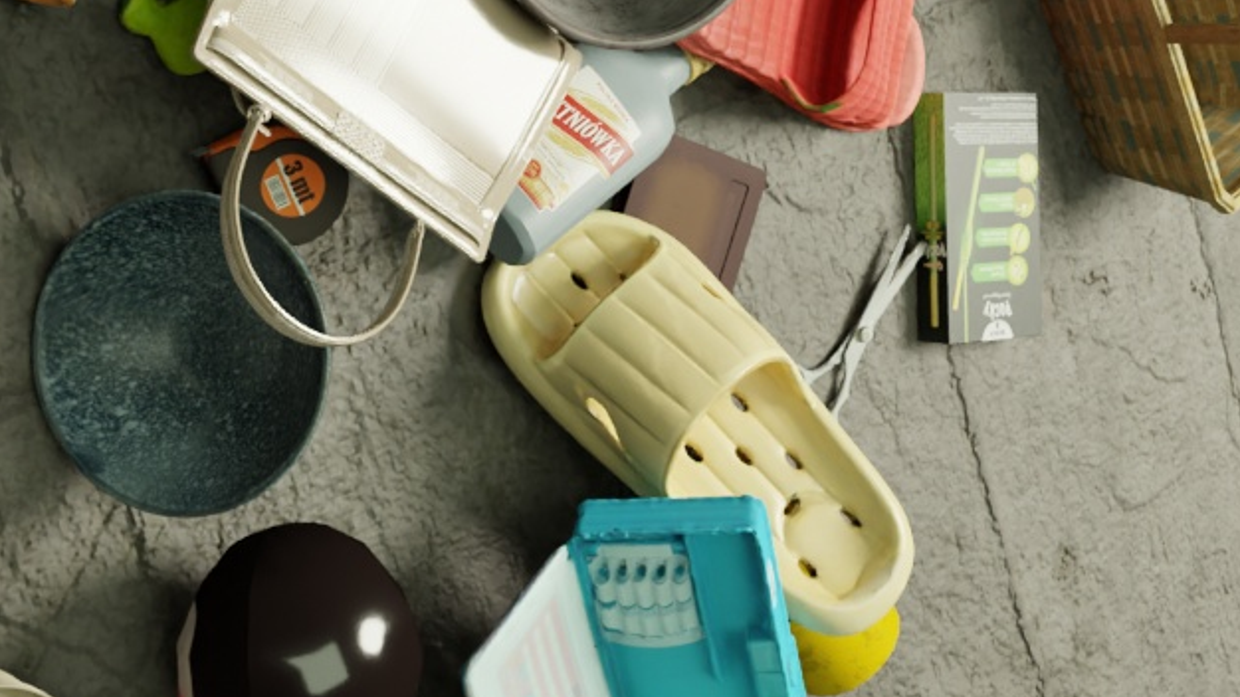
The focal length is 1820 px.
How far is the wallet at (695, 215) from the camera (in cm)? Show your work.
Endpoints: (613, 200), (735, 286)
Physical size: about 7.9 cm
Apparent size = sqrt((735 - 613)^2 + (286 - 200)^2) = 149 px
Depth = focal length * physical size / apparent size = 1820 * 7.9 / 149 = 96.5 cm
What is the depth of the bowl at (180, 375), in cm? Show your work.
Endpoints: (180, 191), (180, 518)
Physical size: about 14.0 cm
Apparent size = 518 - 191 = 327 px
Depth = focal length * physical size / apparent size = 1820 * 14.0 / 327 = 77.9 cm
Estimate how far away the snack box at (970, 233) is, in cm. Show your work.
Endpoints: (974, 92), (978, 342)
Physical size: about 15.0 cm
Apparent size = sqrt((978 - 974)^2 + (342 - 92)^2) = 250 px
Depth = focal length * physical size / apparent size = 1820 * 15.0 / 250 = 109.2 cm
